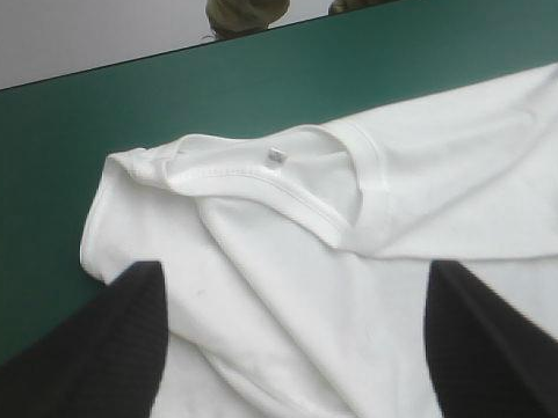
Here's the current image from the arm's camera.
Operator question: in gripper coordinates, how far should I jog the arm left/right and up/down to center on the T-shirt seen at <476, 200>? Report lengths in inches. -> Right 5.6 inches and down 4.9 inches.
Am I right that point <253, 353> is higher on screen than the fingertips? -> No.
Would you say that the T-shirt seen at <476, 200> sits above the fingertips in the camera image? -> Yes.
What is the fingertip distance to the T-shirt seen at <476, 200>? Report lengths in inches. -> 14.1 inches.
